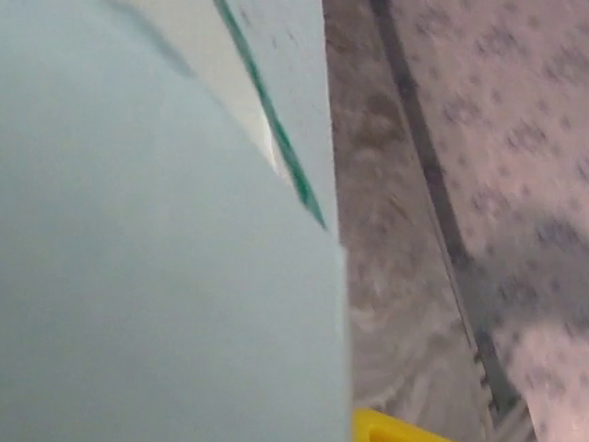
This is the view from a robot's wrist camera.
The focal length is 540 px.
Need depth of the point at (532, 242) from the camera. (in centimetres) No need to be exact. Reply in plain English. In this image, the depth of the point at (532, 242) is roughly 61 centimetres.
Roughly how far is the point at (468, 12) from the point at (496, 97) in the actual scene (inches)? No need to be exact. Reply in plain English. Taking depth into account, the point at (468, 12) and the point at (496, 97) are 4 inches apart.
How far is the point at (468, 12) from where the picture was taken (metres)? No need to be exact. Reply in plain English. The point at (468, 12) has a depth from the camera of 0.62 metres.
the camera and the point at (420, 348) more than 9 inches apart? yes
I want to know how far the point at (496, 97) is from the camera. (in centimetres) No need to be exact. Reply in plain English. Seen from the camera, the point at (496, 97) lies at a depth of 61 centimetres.
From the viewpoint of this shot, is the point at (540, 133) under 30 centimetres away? no
